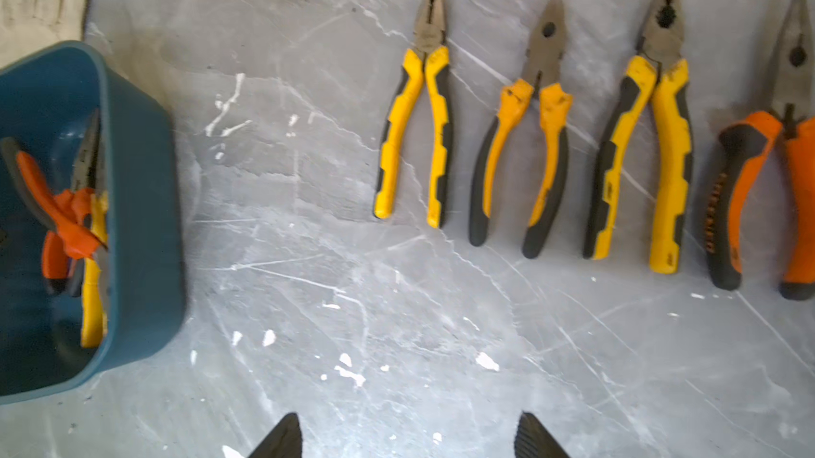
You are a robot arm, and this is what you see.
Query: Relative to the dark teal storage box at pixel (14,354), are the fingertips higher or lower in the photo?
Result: lower
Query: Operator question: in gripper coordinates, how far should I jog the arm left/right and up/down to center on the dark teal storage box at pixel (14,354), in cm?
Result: 31.5 centimeters left and 10.2 centimeters down
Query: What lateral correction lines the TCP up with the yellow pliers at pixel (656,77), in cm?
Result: 15.9 centimeters right
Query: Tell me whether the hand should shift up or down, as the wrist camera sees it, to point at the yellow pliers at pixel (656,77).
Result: up
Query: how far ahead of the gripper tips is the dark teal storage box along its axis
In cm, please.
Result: approx. 13.4 centimeters
